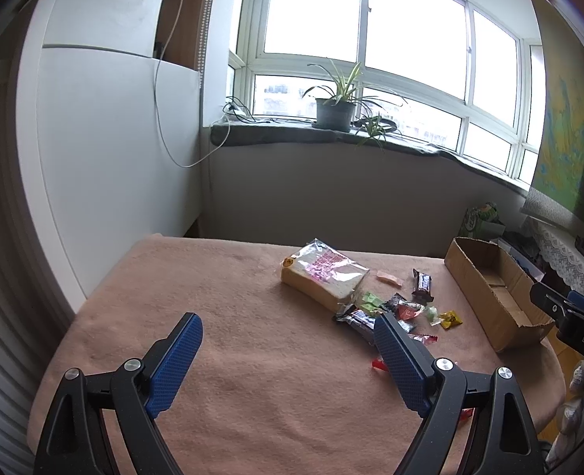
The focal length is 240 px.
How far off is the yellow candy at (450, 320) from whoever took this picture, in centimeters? Depth: 29.2 cm.
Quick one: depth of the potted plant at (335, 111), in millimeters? Close to 738 mm.
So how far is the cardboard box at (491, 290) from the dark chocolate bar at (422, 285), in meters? I get 0.123 m.
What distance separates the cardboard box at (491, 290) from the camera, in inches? That's 10.5 in.
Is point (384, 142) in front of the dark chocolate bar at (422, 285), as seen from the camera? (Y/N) N.
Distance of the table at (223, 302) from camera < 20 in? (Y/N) Y.
